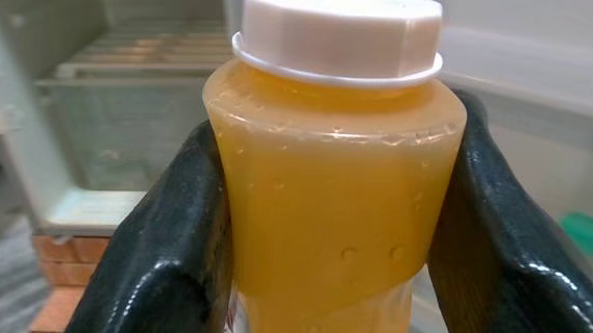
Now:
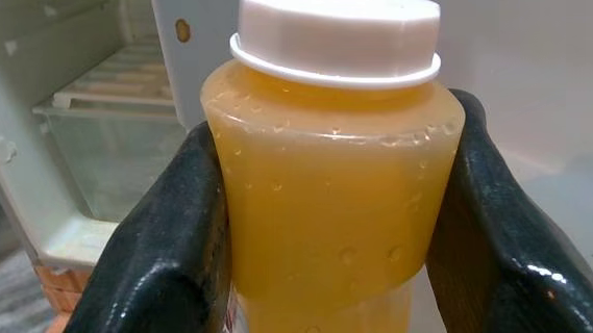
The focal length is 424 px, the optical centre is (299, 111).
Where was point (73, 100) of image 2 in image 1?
[78, 70]
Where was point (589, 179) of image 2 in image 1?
[539, 32]
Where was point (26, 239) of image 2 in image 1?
[29, 208]
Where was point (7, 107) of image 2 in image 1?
[15, 77]
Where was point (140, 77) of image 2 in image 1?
[138, 50]
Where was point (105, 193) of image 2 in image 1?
[104, 162]
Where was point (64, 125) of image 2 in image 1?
[67, 95]
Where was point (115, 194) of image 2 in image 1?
[114, 162]
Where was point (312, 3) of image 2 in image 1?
on the gripper
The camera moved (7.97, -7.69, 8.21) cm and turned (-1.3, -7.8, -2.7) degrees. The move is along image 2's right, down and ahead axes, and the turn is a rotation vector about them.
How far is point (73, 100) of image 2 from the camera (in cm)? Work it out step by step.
Match in image 1: (78, 70)
Lens distortion: small
Corrected for the turn = (78, 70) rotated by (1.3, 7.8, 2.7) degrees = (149, 54)
Shift in x = 149 - 73 = 76 px
Pixels from centre = 149 - 299 = -150 px
Depth = (focal length * move right - pixels from centre * move ahead) / shift = (424 * 7.97 - (-150) * 8.21) / 76 = (3379.28 - (-1231.5)) / 76 = 4610.78 / 76 = 60.7 cm
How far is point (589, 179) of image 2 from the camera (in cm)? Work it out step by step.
Match in image 1: (539, 32)
Lens distortion: small
Corrected for the turn = (539, 32) rotated by (1.3, 7.8, 2.7) degrees = (628, 28)
Shift in y = 28 - 179 = -151 px
Pixels from centre = 28 - 111 = -83 px
Depth = (focal length * move down - pixels from centre * move ahead) / shift = (424 * (-7.69) - (-83) * 8.21) / (-151) = (-3260.56 - (-681.43)) / (-151) = -2579.13 / (-151) = 17.1 cm
